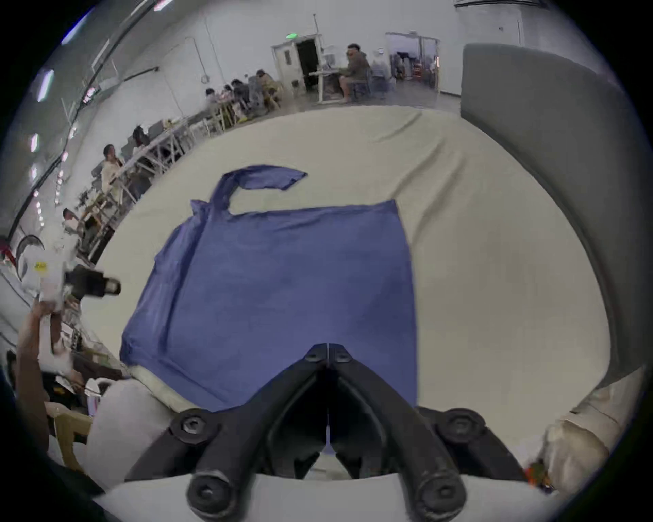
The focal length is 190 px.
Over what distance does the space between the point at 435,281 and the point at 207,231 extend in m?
0.464

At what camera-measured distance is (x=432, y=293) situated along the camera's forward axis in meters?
0.241

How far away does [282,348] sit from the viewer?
0.231 m

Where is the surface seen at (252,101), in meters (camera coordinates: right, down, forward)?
(-1.683, -3.636, 3.180)

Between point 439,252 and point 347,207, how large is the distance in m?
0.187

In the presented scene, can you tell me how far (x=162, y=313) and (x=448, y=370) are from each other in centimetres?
48.1

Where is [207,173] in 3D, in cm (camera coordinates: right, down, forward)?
(-48.2, -35.7, 63.9)

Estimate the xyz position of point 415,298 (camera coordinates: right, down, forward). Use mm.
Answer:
(120, 50, 242)

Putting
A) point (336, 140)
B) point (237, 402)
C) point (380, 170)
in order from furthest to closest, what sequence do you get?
point (336, 140), point (380, 170), point (237, 402)

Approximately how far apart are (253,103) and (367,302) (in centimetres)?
503.3

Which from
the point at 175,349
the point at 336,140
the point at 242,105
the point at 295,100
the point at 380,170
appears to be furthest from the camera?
the point at 295,100

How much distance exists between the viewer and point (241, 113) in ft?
11.159

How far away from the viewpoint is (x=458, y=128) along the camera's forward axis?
592mm

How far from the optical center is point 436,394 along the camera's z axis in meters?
0.168

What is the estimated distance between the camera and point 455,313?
0.717 feet

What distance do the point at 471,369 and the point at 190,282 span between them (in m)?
0.478

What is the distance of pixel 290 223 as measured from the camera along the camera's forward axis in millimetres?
358

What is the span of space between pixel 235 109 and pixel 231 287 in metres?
5.126

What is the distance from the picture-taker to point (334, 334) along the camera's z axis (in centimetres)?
23.1

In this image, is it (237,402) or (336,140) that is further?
(336,140)

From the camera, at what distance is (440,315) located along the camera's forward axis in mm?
223

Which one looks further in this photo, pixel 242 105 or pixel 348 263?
pixel 242 105
